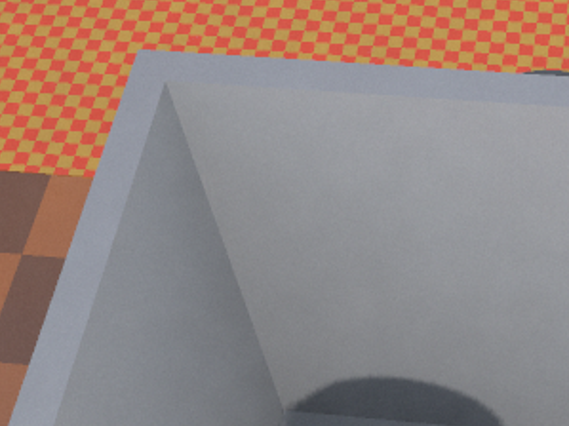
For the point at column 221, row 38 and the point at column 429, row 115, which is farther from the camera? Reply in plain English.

The point at column 221, row 38 is more distant.

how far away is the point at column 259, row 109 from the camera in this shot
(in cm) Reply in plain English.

About 39.0 cm from the camera.

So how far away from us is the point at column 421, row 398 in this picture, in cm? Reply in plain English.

Maybe 53.1 cm.

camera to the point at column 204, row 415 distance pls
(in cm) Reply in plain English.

Around 45.3 cm.

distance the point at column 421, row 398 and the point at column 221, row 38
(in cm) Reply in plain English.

Around 106.9 cm, point to point.

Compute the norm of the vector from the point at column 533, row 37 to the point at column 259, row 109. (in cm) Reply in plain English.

114.7 cm or so.

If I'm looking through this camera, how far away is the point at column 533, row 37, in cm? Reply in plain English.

Estimated at 148.7 cm.

